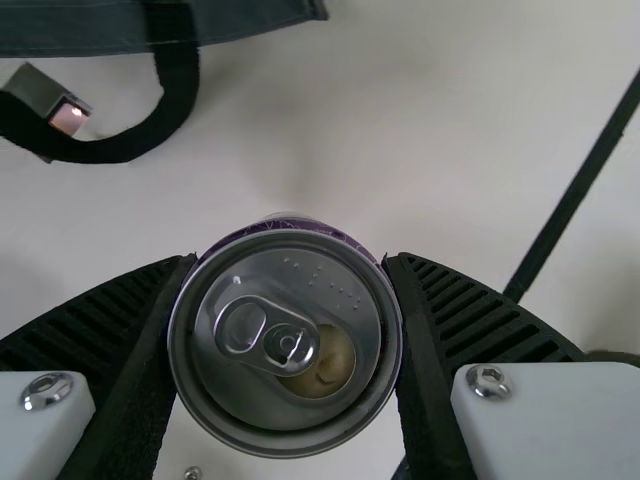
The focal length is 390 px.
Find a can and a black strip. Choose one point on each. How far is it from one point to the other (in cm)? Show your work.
Can: at (285, 335), depth ≈ 9.0 cm
Black strip: at (610, 137), depth ≈ 36.6 cm
Offset in the image plane ≈ 30.5 cm
Depth offset = 36.6 − 9.0 = 27.6 cm
Distance = √(offset in the image plane² + depth offset²) = √(30.5² + 27.6²) = 41.1 cm
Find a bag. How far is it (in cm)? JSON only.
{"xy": [218, 20], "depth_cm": 26.6}
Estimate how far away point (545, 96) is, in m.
0.36
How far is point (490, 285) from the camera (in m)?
0.35
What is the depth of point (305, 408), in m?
0.10
